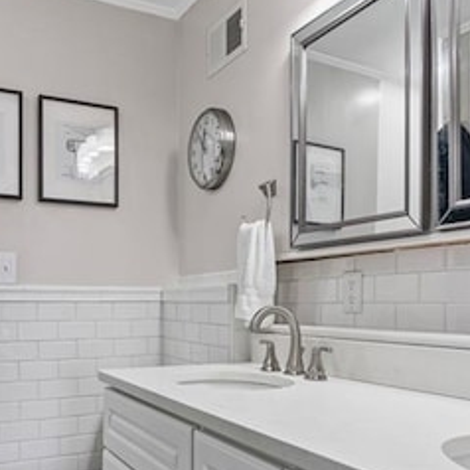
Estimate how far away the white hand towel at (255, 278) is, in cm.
177.7
